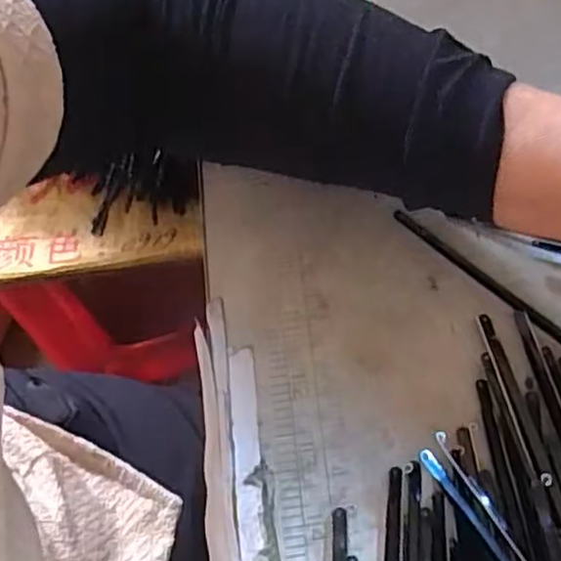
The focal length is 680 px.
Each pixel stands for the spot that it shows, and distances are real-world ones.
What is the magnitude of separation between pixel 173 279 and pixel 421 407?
26.83 inches

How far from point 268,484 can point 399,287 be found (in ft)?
0.301

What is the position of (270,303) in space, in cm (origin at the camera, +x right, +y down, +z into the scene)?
(-0.4, 0.9, 28.1)

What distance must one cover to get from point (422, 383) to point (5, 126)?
0.171 m

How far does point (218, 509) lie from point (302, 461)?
34 mm

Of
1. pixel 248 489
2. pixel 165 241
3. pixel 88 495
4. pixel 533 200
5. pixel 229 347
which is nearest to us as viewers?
pixel 533 200

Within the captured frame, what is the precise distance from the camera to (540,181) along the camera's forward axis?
0.207m

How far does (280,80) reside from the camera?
264 millimetres

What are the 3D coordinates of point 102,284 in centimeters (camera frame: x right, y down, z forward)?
(-23.3, 0.4, 90.8)

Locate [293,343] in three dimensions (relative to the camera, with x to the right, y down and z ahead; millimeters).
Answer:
(6, 25, 273)

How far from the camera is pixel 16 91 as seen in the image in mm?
204

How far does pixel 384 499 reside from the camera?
249 millimetres

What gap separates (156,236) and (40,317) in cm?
20.0

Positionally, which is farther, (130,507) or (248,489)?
(130,507)

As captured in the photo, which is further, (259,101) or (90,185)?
(90,185)

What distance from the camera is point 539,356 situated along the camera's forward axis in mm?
260

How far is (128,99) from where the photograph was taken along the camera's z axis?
11.23 inches

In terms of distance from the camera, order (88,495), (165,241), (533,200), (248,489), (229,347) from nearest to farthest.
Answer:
(533,200) → (248,489) → (229,347) → (88,495) → (165,241)

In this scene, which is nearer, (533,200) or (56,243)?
(533,200)

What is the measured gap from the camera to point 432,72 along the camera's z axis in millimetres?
217

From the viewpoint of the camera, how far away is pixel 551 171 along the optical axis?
20.2 centimetres

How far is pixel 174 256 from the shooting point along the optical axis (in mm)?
527

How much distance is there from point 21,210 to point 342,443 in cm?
39.1
